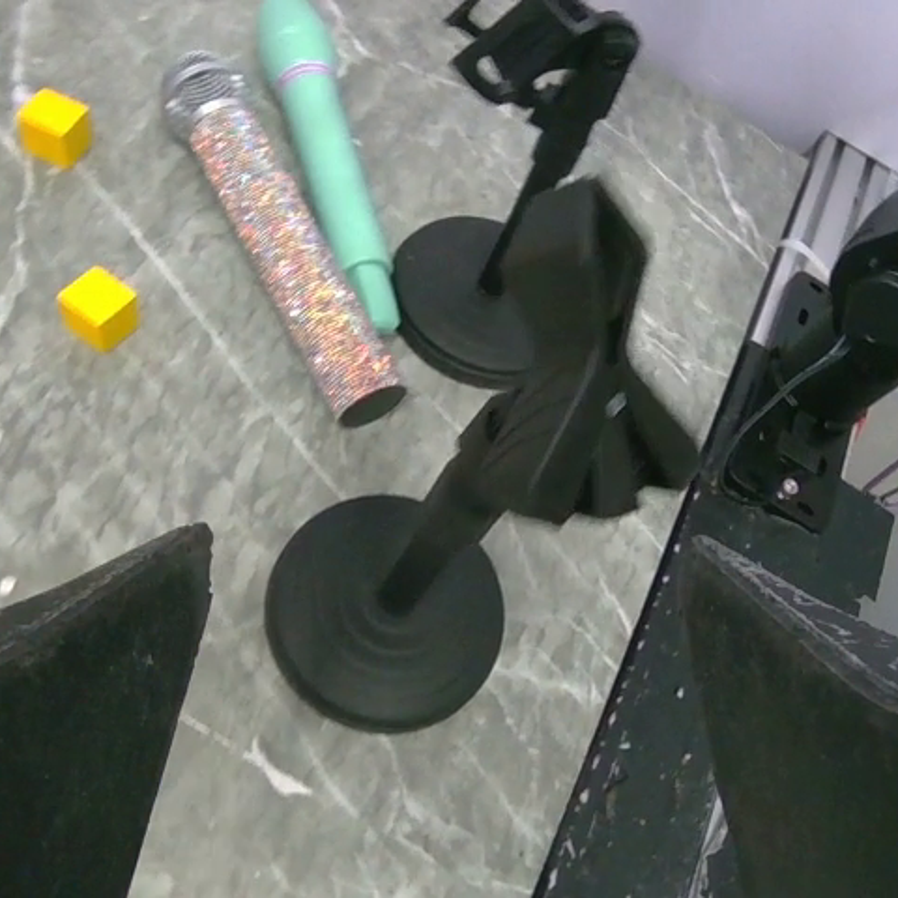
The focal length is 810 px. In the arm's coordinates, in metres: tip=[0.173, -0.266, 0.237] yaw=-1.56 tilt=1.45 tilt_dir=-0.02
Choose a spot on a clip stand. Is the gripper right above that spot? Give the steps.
Clip stand: at (386, 599)
Going straight down, the gripper lands at: (295, 770)
Error right in the image ~ 0.028 m
Error up in the image ~ 0.069 m
Image right, in the arm's axes = (cos(yaw), sin(yaw)) = (cos(-1.56), sin(-1.56)) = (0.011, -1.000)
Image up, in the arm's axes = (-sin(yaw), cos(yaw)) = (1.000, 0.011)
Move = error right * image right + error up * image up = 0.028 * (0.011, -1.000) + 0.069 * (1.000, 0.011) = (0.069, -0.027) m
New position = tip + move = (0.173, -0.266) + (0.069, -0.027) = (0.242, -0.293) m
Length of the move = sqrt(0.069**2 + (-0.027)**2) = 0.074 m
Lined up (within 0.02 m)? 0.074 >= 0.02, so no
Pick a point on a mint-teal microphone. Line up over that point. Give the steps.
Mint-teal microphone: at (304, 85)
Going straight down, the gripper lands at: (295, 770)
Error right in the image ~ -0.050 m
Error up in the image ~ 0.364 m
Image right, in the arm's axes = (cos(yaw), sin(yaw)) = (cos(-1.56), sin(-1.56)) = (0.011, -1.000)
Image up, in the arm's axes = (-sin(yaw), cos(yaw)) = (1.000, 0.011)
Move = error right * image right + error up * image up = -0.050 * (0.011, -1.000) + 0.364 * (1.000, 0.011) = (0.363, 0.054) m
New position = tip + move = (0.173, -0.266) + (0.363, 0.054) = (0.536, -0.212) m
Length of the move = sqrt(0.363**2 + 0.054**2) = 0.367 m
Already lined up (within 0.02 m)? 0.367 >= 0.02, so no
